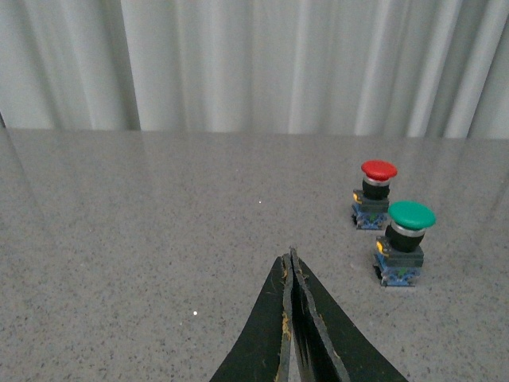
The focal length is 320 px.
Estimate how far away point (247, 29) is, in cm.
59.5
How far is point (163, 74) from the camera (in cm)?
63.4
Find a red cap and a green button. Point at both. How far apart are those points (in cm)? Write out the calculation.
Red cap: at (377, 170), depth ~ 34.3 cm
Green button: at (412, 215), depth ~ 26.5 cm
Gap across the image ~ 4.3 cm
Depth gap = 34.3 - 26.5 = 7.8 cm
Distance = sqrt(gap across the image**2 + depth gap**2) = sqrt(4.3**2 + 7.8**2) = 8.9 cm
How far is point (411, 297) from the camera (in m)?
0.28
